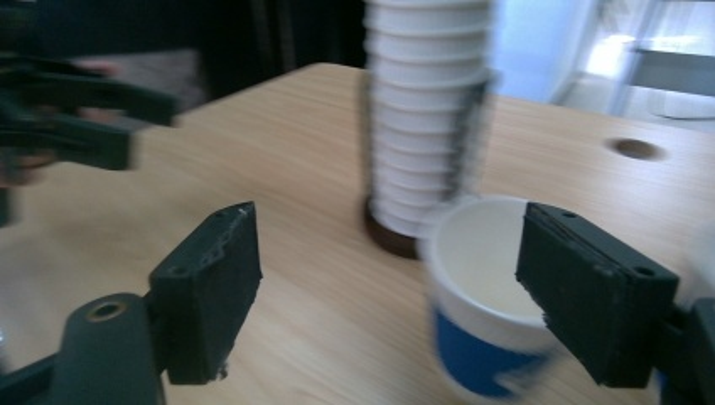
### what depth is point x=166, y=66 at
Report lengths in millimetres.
1205

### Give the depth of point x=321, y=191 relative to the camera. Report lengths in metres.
0.365

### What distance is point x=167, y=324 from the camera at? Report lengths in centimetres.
6.8

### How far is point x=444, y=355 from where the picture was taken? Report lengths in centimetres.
18.3

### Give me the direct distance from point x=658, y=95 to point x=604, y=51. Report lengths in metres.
0.678

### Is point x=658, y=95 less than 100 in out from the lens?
Yes

